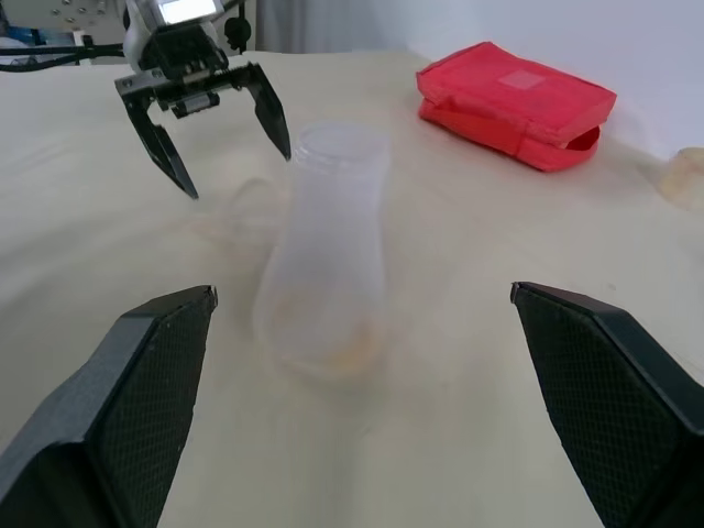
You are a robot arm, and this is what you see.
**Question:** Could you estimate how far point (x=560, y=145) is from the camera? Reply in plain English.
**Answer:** The camera's distance to point (x=560, y=145) comes out to 53.5 centimetres.

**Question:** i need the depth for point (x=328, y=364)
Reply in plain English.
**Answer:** Judging by eye, point (x=328, y=364) is 27.6 centimetres from the camera.

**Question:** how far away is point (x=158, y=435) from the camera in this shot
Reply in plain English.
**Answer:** Seen from the camera, point (x=158, y=435) lies at a depth of 7.0 centimetres.

